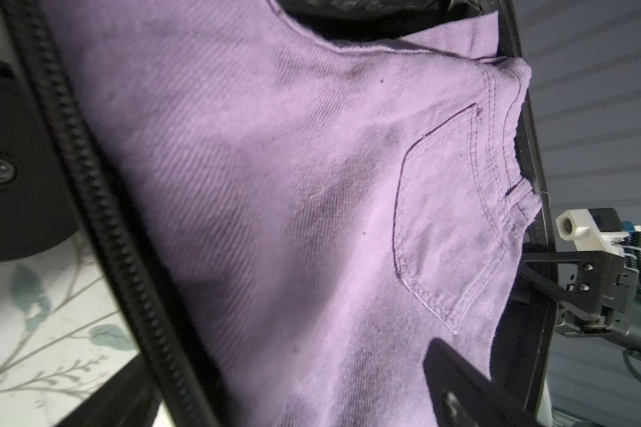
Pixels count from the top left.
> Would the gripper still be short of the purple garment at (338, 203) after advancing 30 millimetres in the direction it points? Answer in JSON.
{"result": true}
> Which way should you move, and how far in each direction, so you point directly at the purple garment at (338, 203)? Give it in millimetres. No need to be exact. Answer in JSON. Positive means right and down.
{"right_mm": 24, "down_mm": -27}
